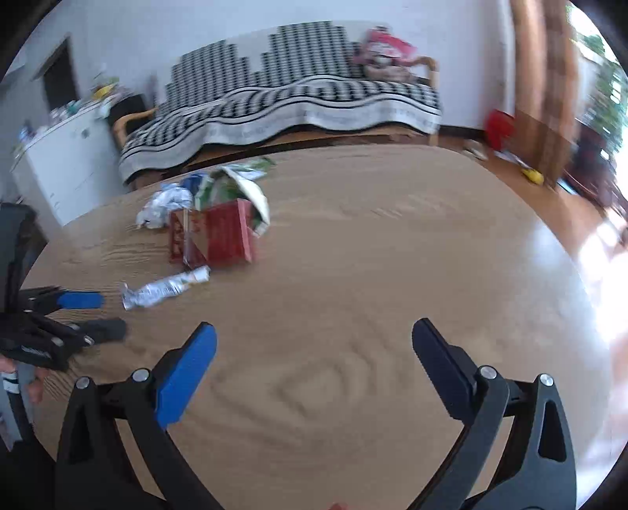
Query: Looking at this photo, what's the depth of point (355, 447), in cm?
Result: Roughly 10.9 cm from the viewpoint.
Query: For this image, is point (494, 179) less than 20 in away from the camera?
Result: Yes.
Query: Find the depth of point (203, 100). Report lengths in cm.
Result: Close to 117.3 cm.
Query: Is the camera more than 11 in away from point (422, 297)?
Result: No.
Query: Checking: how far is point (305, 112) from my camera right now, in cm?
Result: About 86.9 cm from the camera.
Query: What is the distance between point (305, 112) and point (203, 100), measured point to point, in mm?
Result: Around 840 mm, point to point.
